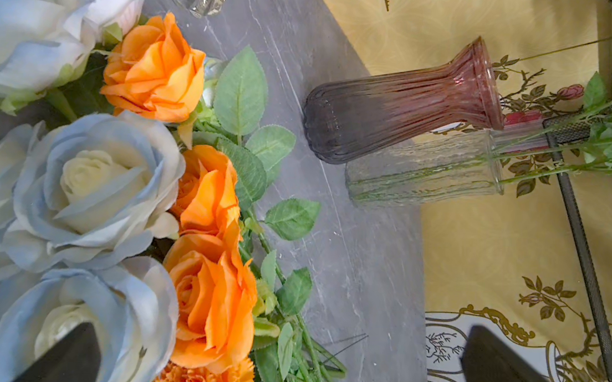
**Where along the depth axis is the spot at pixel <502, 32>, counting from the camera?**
The camera is 67.0 cm from the spot at pixel <502, 32>.

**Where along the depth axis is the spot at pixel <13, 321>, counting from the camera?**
The camera is 14.4 cm from the spot at pixel <13, 321>.

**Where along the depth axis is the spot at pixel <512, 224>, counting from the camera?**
The camera is 84.1 cm from the spot at pixel <512, 224>.

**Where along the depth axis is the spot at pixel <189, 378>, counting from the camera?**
The camera is 21.6 cm from the spot at pixel <189, 378>.

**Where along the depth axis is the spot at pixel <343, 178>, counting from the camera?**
The camera is 56.3 cm from the spot at pixel <343, 178>.

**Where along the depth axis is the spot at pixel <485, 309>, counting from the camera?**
The camera is 81.4 cm from the spot at pixel <485, 309>.

